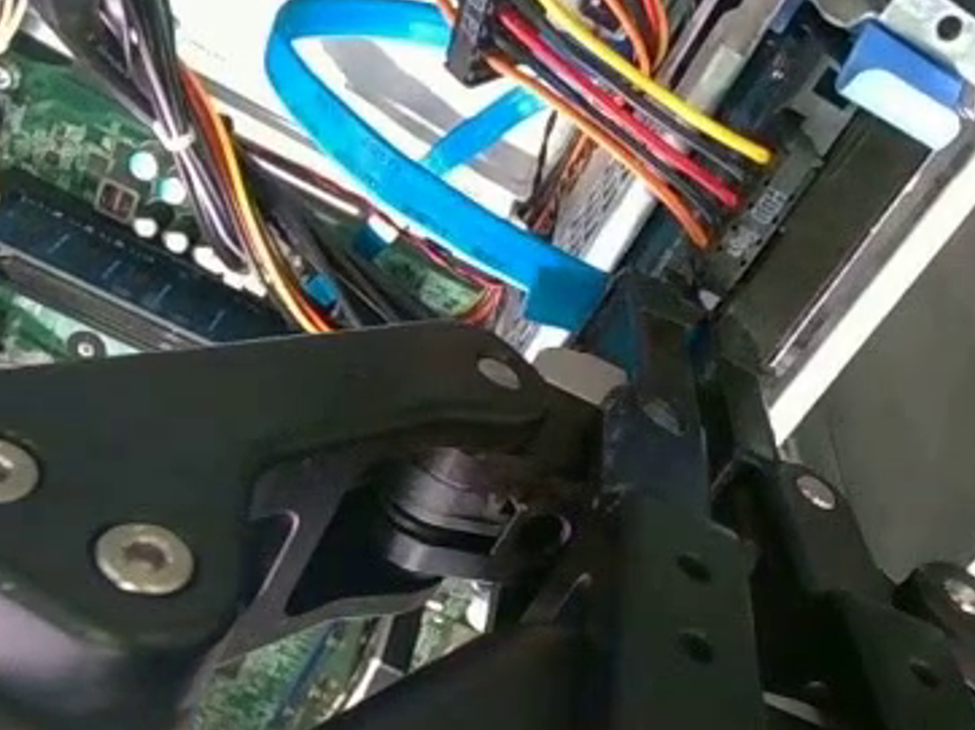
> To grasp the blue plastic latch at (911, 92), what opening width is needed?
Probably around 1.0 cm.
